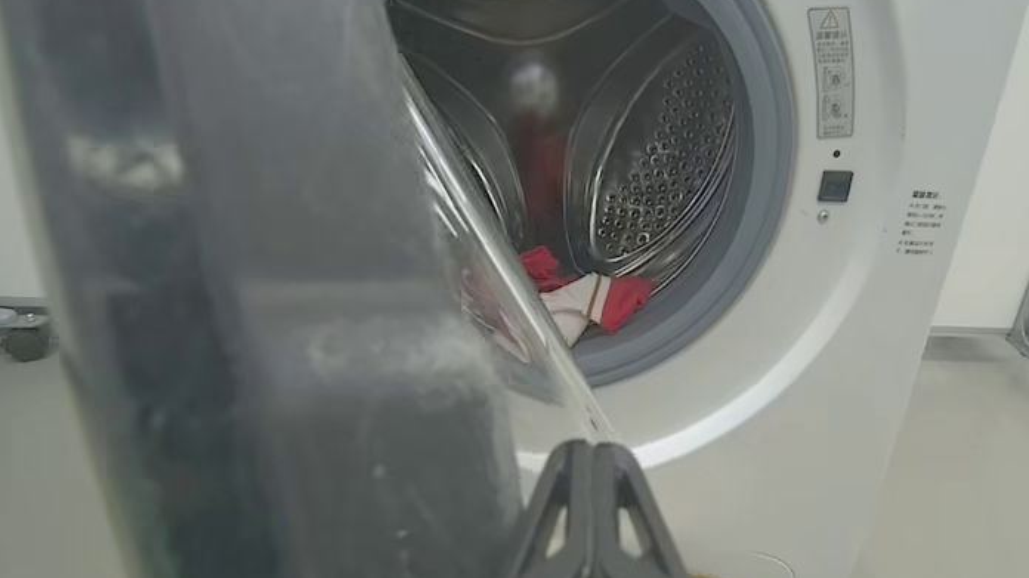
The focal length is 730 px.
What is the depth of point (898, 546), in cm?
82.7
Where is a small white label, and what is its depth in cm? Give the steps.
Position in the image: (833, 40)
Edge pixels: (828, 8), (839, 136)
Apparent span = sqrt((839 - 828)^2 + (136 - 8)^2) = 128 px
True span ≈ 7.7 cm
Depth = focal length * true span / apparent span = 730 * 7.7 / 128 = 43.9 cm
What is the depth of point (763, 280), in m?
0.508
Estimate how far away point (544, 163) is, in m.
0.792
